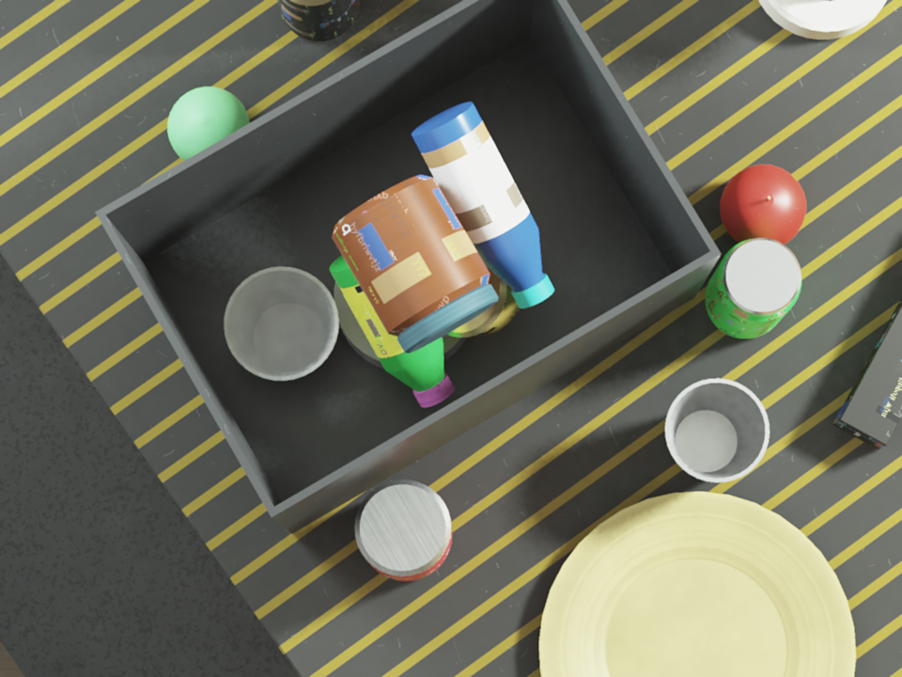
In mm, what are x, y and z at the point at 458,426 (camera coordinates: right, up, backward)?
(6, -69, -1973)

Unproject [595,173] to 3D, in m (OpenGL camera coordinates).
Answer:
(0.119, 0.136, -2.078)

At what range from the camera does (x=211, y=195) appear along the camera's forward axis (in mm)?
1984

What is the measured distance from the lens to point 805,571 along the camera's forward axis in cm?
202.4

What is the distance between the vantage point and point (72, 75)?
82.47 inches

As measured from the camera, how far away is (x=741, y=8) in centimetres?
209.9

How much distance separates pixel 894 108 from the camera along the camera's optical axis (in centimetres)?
208.7

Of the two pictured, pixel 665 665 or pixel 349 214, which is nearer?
pixel 349 214

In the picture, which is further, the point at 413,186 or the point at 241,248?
the point at 241,248

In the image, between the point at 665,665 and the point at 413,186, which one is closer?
the point at 413,186

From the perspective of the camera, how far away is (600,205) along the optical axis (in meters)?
2.075

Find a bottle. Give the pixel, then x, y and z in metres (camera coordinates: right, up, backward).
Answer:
(485, 199), at (0.026, 0.103, -1.881)

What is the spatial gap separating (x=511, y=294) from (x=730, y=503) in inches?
10.14

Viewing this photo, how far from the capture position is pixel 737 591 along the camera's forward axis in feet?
6.666

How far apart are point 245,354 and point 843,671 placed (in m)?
0.539

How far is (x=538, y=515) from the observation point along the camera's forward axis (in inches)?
80.50

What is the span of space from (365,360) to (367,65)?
0.289m

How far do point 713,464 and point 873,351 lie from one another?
6.28 inches

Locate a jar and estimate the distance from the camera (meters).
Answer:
[414,262], 1.836 meters
